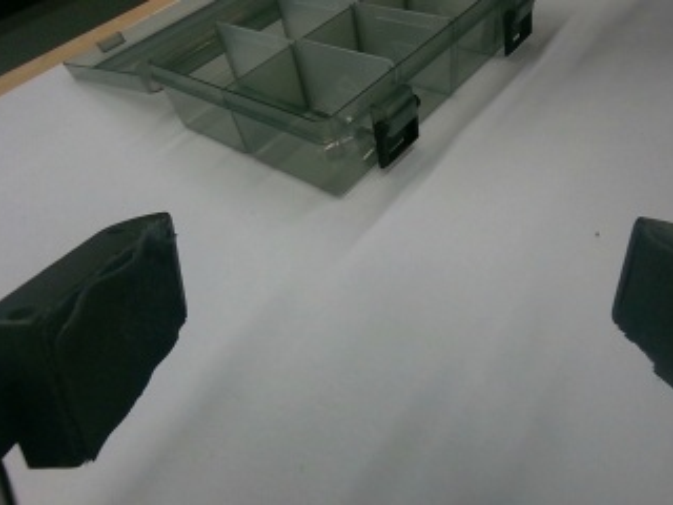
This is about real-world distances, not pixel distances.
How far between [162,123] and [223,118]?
0.074m

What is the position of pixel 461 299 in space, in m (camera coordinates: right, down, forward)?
(0.046, 0.017, 0.164)

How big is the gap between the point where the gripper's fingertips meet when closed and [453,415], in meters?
0.067

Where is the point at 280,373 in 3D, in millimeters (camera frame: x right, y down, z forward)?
(-19, 42, 159)

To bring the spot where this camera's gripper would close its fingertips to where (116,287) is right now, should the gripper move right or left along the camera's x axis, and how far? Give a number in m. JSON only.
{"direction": "left", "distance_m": 0.045}

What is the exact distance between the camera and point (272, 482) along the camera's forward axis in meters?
0.136

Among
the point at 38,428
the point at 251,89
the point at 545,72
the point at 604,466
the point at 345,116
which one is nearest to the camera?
the point at 38,428

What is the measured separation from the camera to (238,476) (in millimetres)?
139

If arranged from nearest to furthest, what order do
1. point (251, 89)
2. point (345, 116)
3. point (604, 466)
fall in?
point (604, 466), point (345, 116), point (251, 89)

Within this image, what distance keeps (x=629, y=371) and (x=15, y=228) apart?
11.09 inches

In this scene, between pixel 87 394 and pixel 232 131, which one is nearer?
pixel 87 394

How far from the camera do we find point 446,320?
0.160m

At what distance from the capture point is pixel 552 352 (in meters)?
0.144

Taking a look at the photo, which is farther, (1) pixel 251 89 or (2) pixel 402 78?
(1) pixel 251 89

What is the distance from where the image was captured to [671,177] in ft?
0.596

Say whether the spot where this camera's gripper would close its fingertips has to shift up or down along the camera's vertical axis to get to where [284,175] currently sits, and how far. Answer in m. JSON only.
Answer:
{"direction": "up", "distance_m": 0.034}

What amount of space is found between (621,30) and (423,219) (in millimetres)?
191

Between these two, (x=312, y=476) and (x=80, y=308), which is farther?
(x=312, y=476)

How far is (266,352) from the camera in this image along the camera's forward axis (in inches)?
6.54

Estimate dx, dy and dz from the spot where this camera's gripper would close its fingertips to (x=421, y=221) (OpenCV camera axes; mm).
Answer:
(25, -8, 85)

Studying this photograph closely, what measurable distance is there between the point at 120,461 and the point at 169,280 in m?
0.098

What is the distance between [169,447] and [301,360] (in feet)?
0.163

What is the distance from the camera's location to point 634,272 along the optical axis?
3.13 inches

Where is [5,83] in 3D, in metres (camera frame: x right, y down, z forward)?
(-0.291, -0.149, 0.419)

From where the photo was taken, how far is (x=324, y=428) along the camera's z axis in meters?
0.144

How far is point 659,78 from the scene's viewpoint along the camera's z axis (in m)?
0.225

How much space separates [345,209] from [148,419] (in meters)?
0.113
